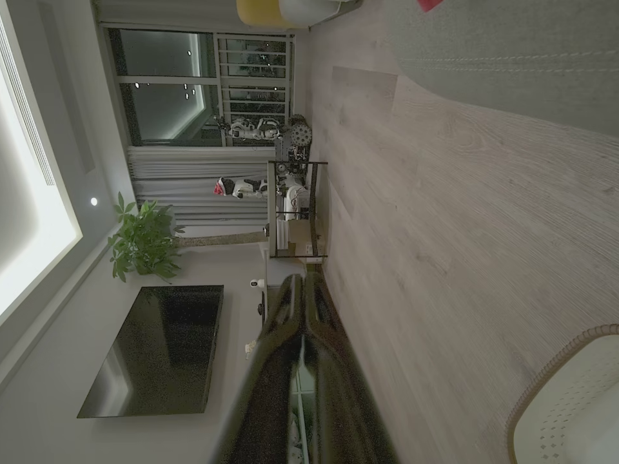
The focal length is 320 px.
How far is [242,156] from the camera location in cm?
378.7

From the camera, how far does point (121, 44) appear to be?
3313 millimetres

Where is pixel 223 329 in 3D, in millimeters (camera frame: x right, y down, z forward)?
(-658, 754, 2470)

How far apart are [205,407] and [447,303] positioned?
161.3 centimetres

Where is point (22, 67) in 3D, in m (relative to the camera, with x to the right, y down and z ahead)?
(-2.443, -1.405, 2.603)

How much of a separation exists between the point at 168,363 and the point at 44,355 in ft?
3.267

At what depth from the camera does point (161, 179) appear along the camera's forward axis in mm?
3761

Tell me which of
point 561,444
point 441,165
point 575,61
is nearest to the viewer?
point 575,61

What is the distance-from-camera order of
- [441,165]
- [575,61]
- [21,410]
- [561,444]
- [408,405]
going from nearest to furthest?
[575,61] → [561,444] → [441,165] → [408,405] → [21,410]

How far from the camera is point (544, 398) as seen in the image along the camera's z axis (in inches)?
16.38

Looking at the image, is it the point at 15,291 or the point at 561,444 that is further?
the point at 15,291

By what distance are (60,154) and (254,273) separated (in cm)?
226.8

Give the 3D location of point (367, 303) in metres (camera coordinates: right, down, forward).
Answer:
(0.291, 0.360, 1.633)

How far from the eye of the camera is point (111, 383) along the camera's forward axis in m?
1.970

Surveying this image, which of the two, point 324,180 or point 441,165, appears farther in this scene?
point 324,180

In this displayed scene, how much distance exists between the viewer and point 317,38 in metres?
2.719

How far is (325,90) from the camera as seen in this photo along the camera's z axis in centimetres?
251.8

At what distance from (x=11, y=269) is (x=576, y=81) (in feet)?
12.118

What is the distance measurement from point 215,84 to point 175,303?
247.3cm

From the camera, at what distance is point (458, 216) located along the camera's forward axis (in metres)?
0.837

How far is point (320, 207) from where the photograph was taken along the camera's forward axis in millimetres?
2873

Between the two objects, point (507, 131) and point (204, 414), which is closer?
point (507, 131)

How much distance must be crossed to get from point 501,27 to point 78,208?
156.41 inches
